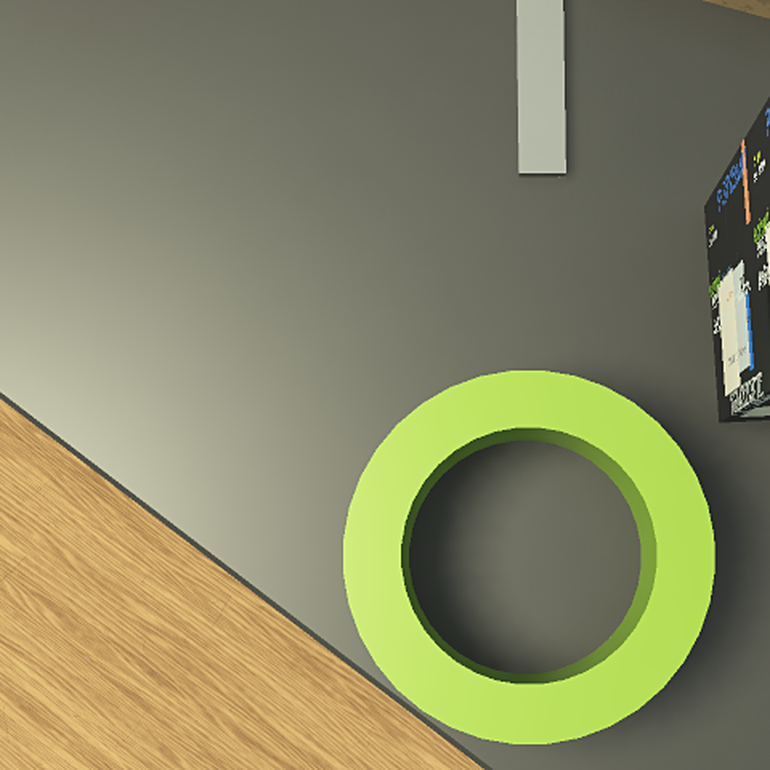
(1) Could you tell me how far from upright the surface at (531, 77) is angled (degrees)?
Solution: approximately 90 deg
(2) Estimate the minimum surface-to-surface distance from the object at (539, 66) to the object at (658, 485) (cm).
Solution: approximately 7 centimetres
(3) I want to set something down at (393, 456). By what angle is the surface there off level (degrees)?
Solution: approximately 0 deg
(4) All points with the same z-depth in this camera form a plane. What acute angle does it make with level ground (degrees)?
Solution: approximately 8 deg
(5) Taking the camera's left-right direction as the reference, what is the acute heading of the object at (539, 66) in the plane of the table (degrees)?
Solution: approximately 90 deg
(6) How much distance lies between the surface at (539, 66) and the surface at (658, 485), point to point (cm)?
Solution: approximately 15 centimetres
